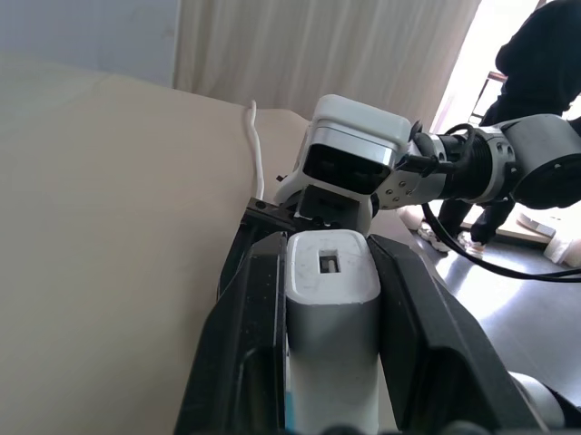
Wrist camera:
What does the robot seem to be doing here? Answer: Gripping a white object above a table
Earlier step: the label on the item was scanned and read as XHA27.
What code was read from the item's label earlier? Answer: XHA27
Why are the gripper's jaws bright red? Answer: They aren't red; they're black.
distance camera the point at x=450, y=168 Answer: 9.4 inches
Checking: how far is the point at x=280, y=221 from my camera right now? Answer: 7.8 inches
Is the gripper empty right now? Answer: No, it has a white object between its jaws.
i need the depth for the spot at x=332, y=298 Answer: 3.0 inches
